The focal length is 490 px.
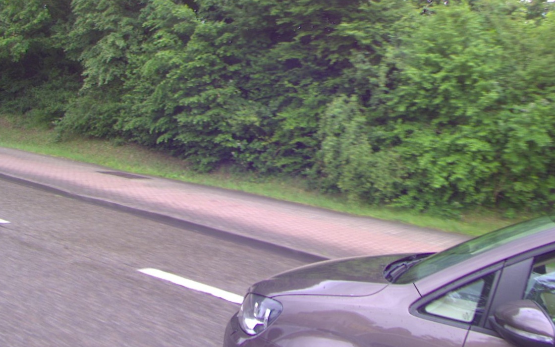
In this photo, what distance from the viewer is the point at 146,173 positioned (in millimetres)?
17644

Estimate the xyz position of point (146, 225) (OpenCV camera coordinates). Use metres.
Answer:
(-2.35, 0.89, 8.80)

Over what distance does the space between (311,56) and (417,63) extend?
11.3ft

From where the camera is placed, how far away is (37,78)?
25.6 metres

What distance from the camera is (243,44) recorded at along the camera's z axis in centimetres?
1721

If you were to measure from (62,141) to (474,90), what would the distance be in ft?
61.5

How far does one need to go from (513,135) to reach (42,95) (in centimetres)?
2077

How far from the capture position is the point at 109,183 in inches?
529

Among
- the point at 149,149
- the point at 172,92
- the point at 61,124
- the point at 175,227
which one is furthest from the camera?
the point at 61,124

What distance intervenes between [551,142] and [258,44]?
386 inches

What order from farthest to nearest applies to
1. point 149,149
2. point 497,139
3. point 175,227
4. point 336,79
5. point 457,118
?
point 149,149
point 336,79
point 457,118
point 497,139
point 175,227

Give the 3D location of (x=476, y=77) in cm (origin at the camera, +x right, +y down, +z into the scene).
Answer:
(529, -246, 1302)

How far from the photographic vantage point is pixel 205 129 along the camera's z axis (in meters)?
17.6

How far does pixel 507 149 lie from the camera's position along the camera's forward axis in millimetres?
12309

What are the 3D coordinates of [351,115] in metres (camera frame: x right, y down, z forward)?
(2.34, -1.78, 15.58)

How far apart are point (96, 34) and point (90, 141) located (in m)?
4.83

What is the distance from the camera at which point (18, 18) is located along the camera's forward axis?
2168 centimetres

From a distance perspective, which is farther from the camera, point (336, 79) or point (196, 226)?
point (336, 79)

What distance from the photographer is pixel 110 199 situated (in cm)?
1071

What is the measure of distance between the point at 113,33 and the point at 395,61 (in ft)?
43.7

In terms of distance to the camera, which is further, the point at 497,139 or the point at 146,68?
the point at 146,68

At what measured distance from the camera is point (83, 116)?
71.9ft

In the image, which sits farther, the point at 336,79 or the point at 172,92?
the point at 172,92
